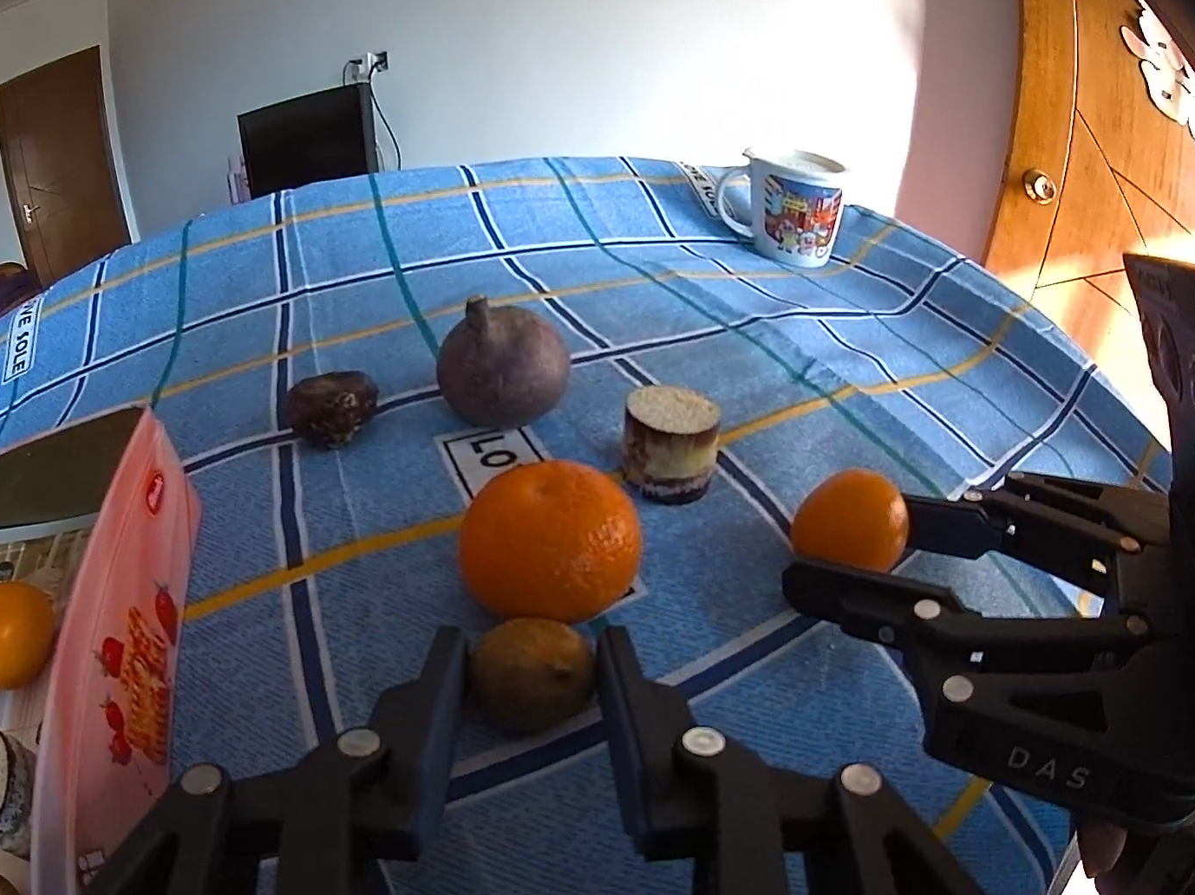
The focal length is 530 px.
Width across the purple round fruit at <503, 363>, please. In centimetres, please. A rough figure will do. 5 cm
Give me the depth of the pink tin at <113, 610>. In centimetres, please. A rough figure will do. 10 cm
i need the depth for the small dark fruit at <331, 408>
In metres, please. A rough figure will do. 0.19 m
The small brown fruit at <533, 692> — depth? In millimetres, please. 109 mm
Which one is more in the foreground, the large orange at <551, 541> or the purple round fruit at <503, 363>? the large orange
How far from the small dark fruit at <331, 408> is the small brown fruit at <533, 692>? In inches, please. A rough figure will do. 5 in
